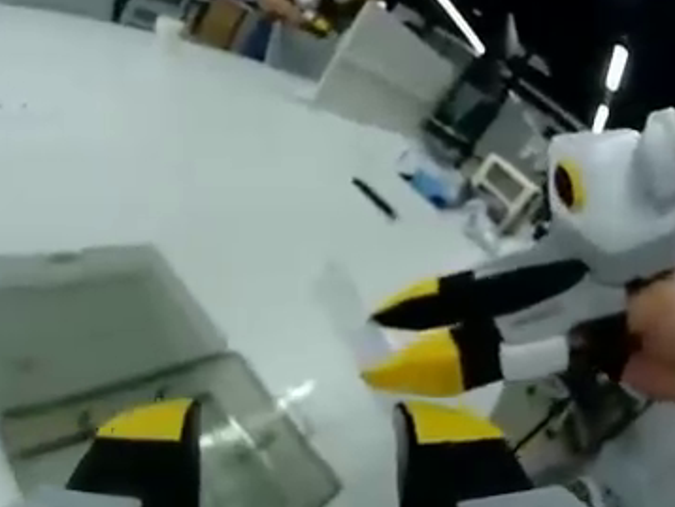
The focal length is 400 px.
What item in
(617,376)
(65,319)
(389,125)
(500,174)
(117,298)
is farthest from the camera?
(389,125)

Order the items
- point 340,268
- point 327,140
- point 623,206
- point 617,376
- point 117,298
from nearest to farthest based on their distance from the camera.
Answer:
point 623,206 → point 617,376 → point 117,298 → point 340,268 → point 327,140

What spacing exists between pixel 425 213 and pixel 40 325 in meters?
0.818

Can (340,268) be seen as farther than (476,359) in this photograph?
Yes

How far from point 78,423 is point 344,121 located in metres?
1.184

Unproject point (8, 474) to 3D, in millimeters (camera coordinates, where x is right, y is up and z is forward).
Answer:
(-172, -125, 136)

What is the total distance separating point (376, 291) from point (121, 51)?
2.344 ft

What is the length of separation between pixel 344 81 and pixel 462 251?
2.147ft

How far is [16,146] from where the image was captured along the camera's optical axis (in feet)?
1.030

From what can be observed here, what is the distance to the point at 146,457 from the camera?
0.233 feet

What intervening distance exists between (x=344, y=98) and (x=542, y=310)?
117.1cm

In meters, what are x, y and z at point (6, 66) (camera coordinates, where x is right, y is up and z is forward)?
(-0.491, 0.279, 0.399)

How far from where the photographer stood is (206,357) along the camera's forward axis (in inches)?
9.59

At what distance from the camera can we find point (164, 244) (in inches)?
13.97

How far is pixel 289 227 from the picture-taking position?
20.18 inches

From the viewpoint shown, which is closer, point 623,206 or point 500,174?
point 623,206

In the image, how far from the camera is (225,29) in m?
3.531

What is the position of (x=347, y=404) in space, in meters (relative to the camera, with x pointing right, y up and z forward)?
(0.011, -0.133, 0.337)

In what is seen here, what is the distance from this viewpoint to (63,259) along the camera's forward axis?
0.238 m

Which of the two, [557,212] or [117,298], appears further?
[117,298]

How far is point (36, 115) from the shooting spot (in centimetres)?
36.9

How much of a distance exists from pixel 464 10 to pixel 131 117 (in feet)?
16.344

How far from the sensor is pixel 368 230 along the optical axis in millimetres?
645
